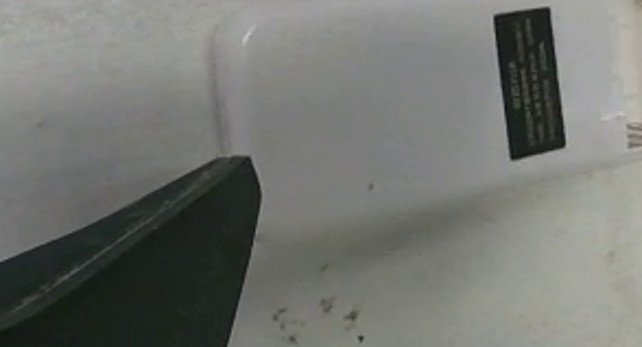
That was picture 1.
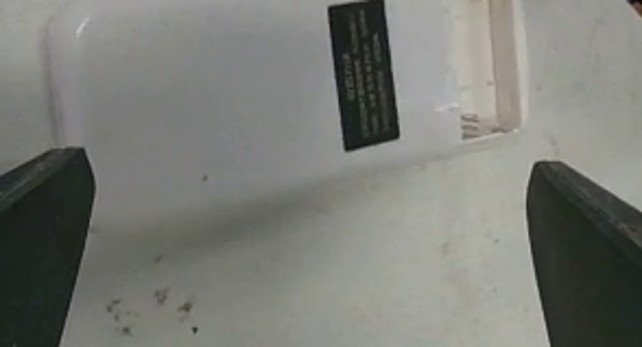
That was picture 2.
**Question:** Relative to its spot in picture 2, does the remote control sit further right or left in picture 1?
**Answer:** right

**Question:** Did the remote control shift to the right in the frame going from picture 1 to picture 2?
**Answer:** no

